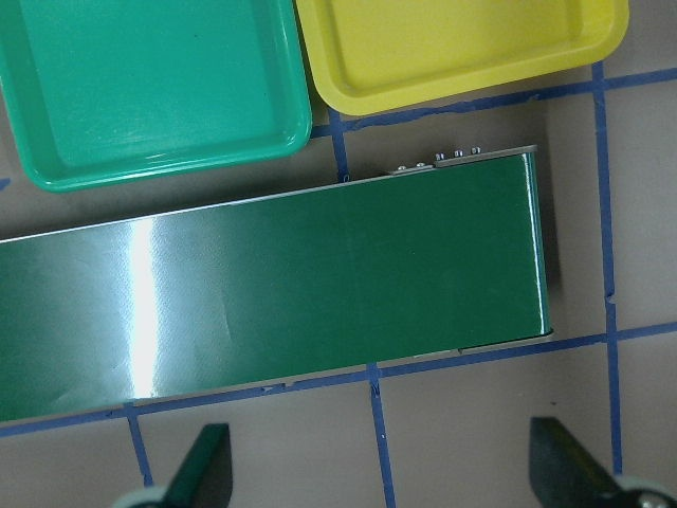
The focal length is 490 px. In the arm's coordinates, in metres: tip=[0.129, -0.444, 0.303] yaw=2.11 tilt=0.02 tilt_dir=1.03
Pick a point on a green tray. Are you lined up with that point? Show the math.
Green tray: at (123, 89)
Going straight down, the gripper lands at: (354, 289)
Error right in the picture ≈ -0.198 m
Error up in the picture ≈ 0.170 m
Picture right, in the arm's axes = (cos(yaw), sin(yaw)) = (cos(2.11), sin(2.11)) = (-0.513, 0.858)
Picture up, in the arm's axes = (-sin(yaw), cos(yaw)) = (-0.858, -0.513)
Move = error right · picture right + error up · picture up = -0.198 · (-0.513, 0.858) + 0.170 · (-0.858, -0.513) = (-0.044, -0.257) m
Goal = tip + move = (0.129, -0.444) + (-0.044, -0.257) = (0.085, -0.701) m
Distance to move = √((-0.044)² + (-0.257)²) = 0.261 m
Lined up (within 0.02 m)? 0.261 ≥ 0.02, so no
